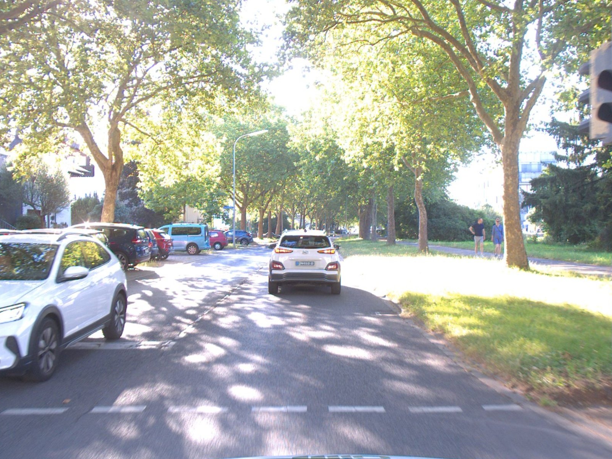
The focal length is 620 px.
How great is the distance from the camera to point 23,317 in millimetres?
6021

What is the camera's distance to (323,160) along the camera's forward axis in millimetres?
47616

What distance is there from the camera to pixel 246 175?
208ft

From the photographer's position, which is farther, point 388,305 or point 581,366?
point 388,305

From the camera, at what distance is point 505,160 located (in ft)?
59.6

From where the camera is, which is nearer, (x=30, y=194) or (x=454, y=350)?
(x=454, y=350)

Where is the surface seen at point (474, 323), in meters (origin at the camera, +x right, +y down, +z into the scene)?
(2.51, 1.33, 9.17)

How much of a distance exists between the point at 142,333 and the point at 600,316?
700cm

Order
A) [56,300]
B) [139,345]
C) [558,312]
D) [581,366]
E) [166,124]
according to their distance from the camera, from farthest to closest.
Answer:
[166,124] > [558,312] > [139,345] > [56,300] > [581,366]

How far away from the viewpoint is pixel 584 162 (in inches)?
1765

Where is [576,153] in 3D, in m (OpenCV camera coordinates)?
(18.64, -5.02, 42.51)

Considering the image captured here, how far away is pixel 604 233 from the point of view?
1639 inches

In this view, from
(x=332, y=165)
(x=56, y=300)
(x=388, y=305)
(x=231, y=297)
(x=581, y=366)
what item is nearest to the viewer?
(x=581, y=366)

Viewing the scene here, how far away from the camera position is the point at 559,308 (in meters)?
10.3

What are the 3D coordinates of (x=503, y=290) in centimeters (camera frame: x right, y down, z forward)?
(434, 128, 1357)

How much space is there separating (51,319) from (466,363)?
463 centimetres

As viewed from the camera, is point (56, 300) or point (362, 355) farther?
point (362, 355)

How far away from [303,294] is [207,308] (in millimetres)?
3406

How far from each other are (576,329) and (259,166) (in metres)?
55.8

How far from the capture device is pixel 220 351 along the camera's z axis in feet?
26.0

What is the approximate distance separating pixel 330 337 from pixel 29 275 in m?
4.15

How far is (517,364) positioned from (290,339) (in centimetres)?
339

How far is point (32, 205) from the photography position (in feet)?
120
